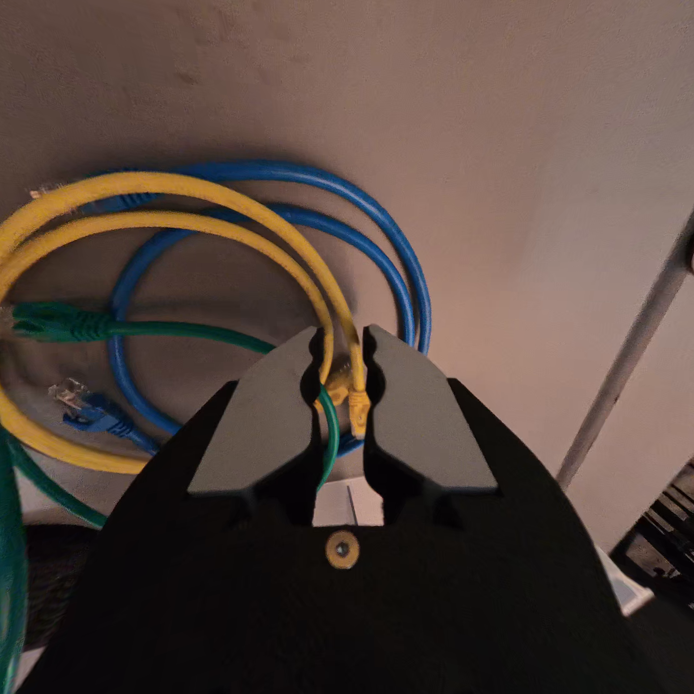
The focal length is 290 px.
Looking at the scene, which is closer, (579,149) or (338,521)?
(579,149)

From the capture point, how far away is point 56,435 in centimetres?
14.5

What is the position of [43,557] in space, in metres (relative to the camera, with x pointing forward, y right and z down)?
(0.177, -0.184, 0.128)

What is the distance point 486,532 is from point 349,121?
0.449 ft

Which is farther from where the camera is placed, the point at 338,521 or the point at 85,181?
the point at 338,521

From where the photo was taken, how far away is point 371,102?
0.361 feet

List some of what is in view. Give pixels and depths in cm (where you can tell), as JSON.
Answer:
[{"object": "yellow plug", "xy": [356, 409], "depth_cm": 16.4}, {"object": "free green plug", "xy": [64, 326], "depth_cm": 11.5}, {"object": "blue cord", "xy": [262, 167]}]

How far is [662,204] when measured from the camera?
15.5 centimetres

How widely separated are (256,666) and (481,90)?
0.175m

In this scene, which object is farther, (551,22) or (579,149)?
(579,149)

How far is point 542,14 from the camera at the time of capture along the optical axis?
10.6 centimetres

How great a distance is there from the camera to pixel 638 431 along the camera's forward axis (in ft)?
0.889

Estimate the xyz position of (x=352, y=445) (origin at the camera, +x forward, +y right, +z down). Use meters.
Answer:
(0.189, 0.003, 0.064)

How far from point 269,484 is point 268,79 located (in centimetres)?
13.0

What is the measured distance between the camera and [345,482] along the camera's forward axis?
219mm

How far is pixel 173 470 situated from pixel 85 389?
4.26 inches

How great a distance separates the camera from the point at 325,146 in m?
0.114

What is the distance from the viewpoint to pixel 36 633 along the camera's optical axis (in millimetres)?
214
